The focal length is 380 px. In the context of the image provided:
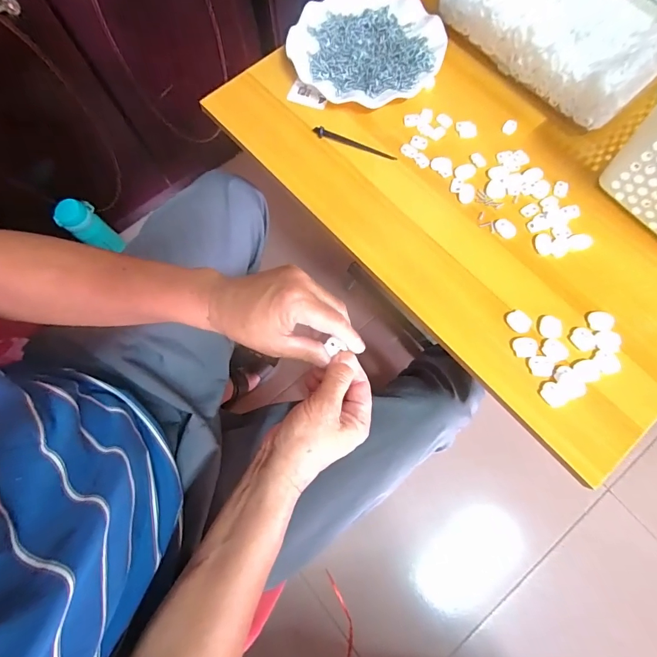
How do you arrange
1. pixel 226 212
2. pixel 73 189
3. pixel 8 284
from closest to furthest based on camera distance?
pixel 8 284 < pixel 226 212 < pixel 73 189

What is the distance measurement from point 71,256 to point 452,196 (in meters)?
0.385

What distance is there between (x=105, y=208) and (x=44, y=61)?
311 millimetres

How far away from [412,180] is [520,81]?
0.186 meters

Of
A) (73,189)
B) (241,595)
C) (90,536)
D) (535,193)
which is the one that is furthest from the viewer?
(73,189)

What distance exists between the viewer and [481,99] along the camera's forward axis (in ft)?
1.507

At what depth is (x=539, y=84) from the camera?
17.06 inches

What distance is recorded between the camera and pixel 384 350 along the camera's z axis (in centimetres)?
89.2

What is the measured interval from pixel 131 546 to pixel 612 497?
927 millimetres

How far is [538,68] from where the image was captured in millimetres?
424

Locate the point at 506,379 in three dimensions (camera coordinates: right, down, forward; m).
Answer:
(0.174, 0.049, 0.369)

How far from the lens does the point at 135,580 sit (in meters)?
0.312

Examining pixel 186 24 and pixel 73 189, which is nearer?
pixel 186 24

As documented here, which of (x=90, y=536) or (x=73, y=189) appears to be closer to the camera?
(x=90, y=536)

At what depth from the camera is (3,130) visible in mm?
651

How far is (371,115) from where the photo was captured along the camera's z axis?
0.457 m

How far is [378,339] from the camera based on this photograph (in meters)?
0.896

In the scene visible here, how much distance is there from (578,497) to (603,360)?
0.596m

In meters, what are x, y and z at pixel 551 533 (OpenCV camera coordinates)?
(0.460, 0.424, 0.783)

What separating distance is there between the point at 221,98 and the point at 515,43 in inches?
13.68

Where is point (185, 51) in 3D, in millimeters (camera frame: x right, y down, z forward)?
(-285, -550, 751)

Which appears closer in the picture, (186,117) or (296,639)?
(296,639)

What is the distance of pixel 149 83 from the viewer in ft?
2.442
